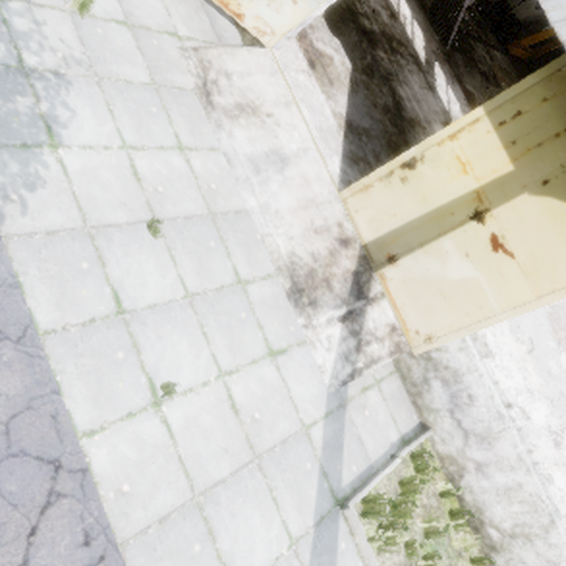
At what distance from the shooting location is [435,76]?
17.1 meters

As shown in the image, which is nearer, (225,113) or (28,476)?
(28,476)

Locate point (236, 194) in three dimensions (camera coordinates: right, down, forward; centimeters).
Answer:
(-67, -129, 875)

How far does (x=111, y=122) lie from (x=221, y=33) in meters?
3.74

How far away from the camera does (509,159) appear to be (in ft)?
27.9

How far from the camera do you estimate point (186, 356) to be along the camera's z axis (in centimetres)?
687

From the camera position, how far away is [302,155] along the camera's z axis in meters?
9.93

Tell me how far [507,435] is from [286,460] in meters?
3.68

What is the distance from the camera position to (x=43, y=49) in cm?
709

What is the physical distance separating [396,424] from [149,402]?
4494mm

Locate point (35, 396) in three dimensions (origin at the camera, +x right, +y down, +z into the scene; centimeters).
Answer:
(-217, 99, 539)

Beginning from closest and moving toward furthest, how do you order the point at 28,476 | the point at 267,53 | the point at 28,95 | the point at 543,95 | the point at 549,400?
the point at 28,476 < the point at 28,95 < the point at 543,95 < the point at 549,400 < the point at 267,53

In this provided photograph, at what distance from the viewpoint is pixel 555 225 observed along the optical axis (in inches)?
327

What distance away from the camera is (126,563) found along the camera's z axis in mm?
5428

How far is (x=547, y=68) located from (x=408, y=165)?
225 cm

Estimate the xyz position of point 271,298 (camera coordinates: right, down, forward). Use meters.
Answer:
(-0.17, 0.19, 8.40)

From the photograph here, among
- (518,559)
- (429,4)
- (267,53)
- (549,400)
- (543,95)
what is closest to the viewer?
(543,95)

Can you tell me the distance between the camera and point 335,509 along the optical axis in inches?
302

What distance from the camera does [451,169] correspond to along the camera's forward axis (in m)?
8.97

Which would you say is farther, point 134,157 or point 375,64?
point 375,64

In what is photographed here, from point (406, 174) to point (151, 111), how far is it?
12.8 ft

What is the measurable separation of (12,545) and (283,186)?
616 centimetres

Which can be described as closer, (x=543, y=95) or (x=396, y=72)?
(x=543, y=95)
